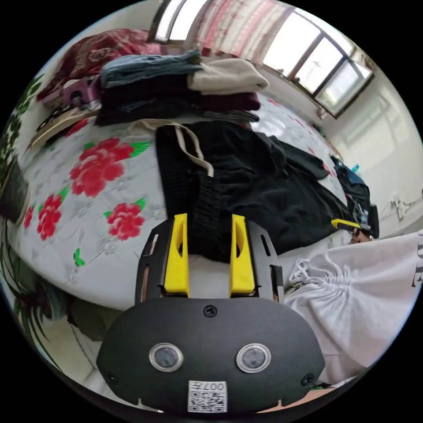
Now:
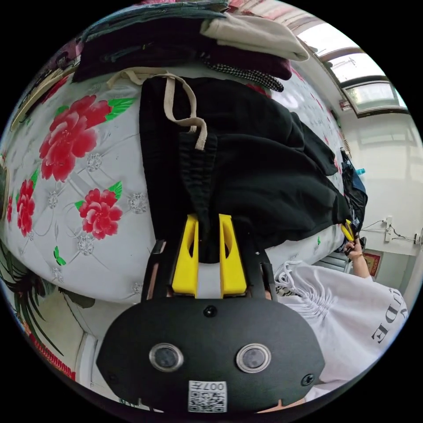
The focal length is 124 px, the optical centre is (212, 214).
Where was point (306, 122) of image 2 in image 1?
[286, 140]
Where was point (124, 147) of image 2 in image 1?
[146, 175]
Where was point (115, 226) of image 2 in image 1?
[138, 230]
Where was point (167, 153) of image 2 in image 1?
[179, 177]
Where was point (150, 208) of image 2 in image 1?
[167, 216]
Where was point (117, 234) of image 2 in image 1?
[139, 236]
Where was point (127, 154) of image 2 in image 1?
[149, 179]
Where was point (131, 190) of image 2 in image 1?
[153, 203]
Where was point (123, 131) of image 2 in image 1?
[145, 164]
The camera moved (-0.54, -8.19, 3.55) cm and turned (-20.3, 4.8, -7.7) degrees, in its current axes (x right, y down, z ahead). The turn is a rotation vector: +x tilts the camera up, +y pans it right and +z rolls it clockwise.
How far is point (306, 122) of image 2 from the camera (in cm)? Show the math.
In image 1: (286, 140)
Lens distortion: too large to triangulate
Estimated depth: about 40.2 cm
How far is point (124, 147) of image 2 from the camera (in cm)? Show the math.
In image 1: (146, 175)
Lens distortion: too large to triangulate
Estimated depth: about 15.8 cm
